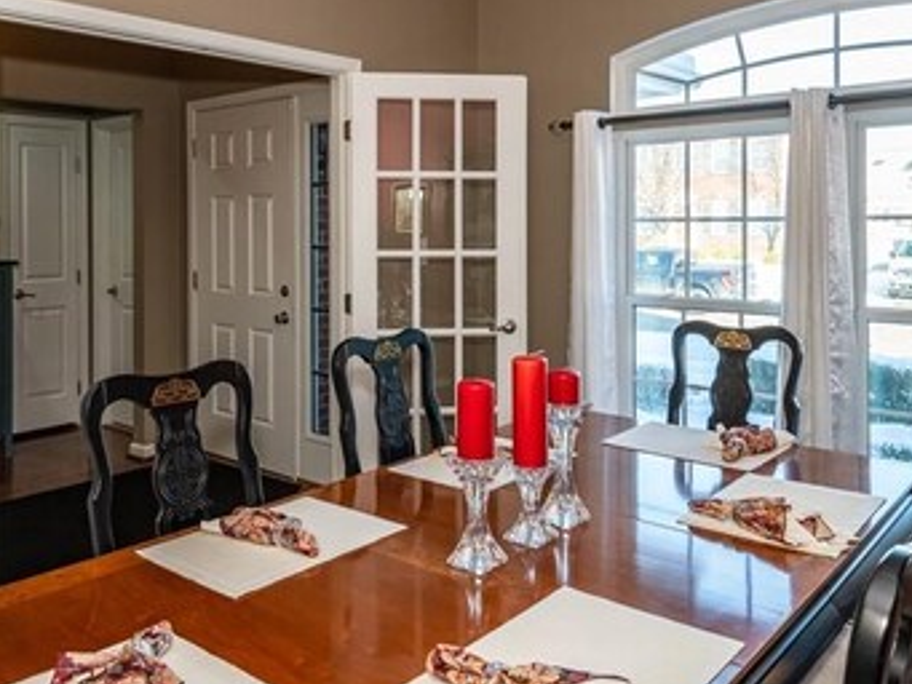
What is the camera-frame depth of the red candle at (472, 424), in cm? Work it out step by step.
Edges: (475, 377), (475, 461)
Physical size parallel to the image plane ≈ 14.8 cm
Apparent size = 461 - 377 = 84 px
Focal length ≈ 860 px
Distance = focal length * physical size / apparent size = 860 * 14.8 / 84 = 151.5 cm
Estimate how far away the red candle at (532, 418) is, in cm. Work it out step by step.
Edges: (529, 353), (530, 469)
Physical size parallel to the image plane ≈ 20.7 cm
Apparent size = sqrt((530 - 529)^2 + (469 - 353)^2) = 116 px
Distance = focal length * physical size / apparent size = 860 * 20.7 / 116 = 153.5 cm
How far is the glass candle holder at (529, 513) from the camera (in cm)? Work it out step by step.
Edges: (533, 468), (529, 550)
Physical size parallel to the image plane ≈ 16.0 cm
Apparent size = sqrt((533 - 529)^2 + (550 - 468)^2) = 82 px
Distance = focal length * physical size / apparent size = 860 * 16.0 / 82 = 167.8 cm
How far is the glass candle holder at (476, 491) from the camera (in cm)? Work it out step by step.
Edges: (482, 458), (477, 577)
Physical size parallel to the image plane ≈ 21.3 cm
Apparent size = sqrt((482 - 477)^2 + (577 - 458)^2) = 119 px
Distance = focal length * physical size / apparent size = 860 * 21.3 / 119 = 153.9 cm
